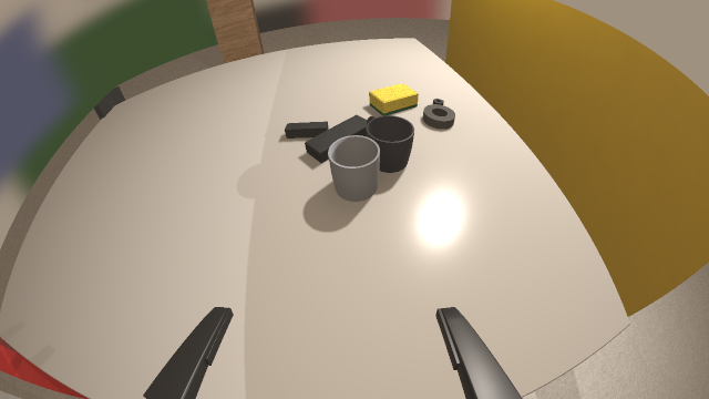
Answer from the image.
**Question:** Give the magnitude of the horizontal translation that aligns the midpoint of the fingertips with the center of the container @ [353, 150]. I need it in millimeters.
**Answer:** 239

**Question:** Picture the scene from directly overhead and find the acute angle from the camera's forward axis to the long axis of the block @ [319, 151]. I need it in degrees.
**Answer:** 51

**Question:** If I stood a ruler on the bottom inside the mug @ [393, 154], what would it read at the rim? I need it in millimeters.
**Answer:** 60

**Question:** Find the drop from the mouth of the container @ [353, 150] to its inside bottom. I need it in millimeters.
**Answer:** 60

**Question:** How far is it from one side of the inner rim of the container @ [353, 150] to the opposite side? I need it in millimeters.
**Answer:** 62

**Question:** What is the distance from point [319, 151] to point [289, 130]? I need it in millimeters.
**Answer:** 98

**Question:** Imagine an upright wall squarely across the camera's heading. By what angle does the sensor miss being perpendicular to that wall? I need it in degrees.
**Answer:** 40

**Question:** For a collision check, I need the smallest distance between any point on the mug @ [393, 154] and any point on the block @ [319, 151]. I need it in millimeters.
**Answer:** 10

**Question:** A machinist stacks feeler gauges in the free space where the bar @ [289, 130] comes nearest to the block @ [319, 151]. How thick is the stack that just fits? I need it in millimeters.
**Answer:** 9

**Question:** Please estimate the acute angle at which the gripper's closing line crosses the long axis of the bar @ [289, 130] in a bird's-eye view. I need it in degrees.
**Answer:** 4

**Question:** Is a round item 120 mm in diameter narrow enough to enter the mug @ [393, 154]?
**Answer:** nope

